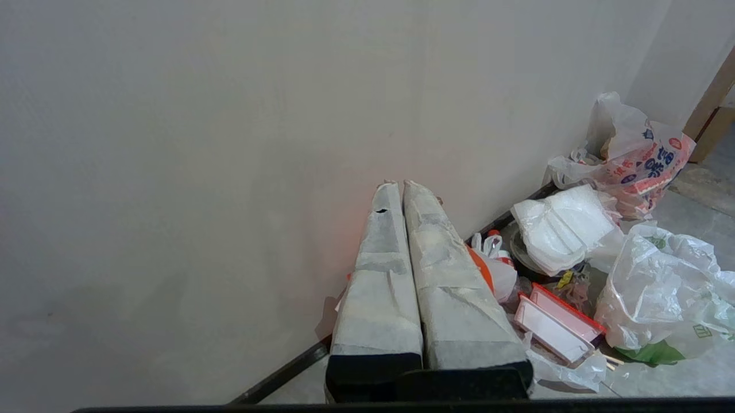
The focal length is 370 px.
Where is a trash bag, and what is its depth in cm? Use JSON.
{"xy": [664, 313], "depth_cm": 69.1}
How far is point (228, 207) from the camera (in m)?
0.48
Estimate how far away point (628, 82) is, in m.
1.15
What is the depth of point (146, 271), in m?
0.46
